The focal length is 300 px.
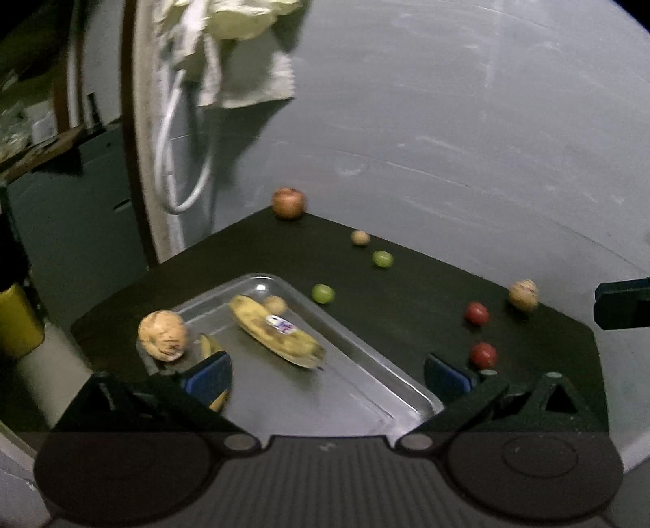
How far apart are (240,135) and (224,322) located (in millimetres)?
445

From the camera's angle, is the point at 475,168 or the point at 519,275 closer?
the point at 475,168

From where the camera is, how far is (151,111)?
50.1cm

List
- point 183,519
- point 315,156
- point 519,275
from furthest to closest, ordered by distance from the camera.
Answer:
point 315,156
point 519,275
point 183,519

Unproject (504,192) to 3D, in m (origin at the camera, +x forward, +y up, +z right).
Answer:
(0.399, 0.139, 0.271)

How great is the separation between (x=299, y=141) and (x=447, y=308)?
40.0 cm

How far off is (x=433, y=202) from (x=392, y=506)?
0.488 m

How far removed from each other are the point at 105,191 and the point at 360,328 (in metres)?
0.974

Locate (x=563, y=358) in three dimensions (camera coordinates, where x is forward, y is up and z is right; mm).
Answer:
(338, -115, 347)

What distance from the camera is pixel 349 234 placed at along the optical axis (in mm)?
543

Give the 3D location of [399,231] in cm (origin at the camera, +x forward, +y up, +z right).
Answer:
(52.8, 9.0, 12.5)

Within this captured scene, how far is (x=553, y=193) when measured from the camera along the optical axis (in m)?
0.354

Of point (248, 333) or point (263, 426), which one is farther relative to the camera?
point (248, 333)

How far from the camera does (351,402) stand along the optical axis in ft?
0.918

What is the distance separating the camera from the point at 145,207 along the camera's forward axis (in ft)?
2.138

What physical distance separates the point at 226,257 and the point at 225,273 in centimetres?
4.2

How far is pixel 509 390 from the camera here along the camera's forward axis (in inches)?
3.25

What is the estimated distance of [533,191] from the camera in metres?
0.371

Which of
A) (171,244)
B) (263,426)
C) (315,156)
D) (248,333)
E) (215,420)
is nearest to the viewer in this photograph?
(215,420)

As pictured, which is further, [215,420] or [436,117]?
[436,117]

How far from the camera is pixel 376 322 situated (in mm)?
373

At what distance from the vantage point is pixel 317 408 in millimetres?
271

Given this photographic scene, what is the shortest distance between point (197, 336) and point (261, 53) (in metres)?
0.484
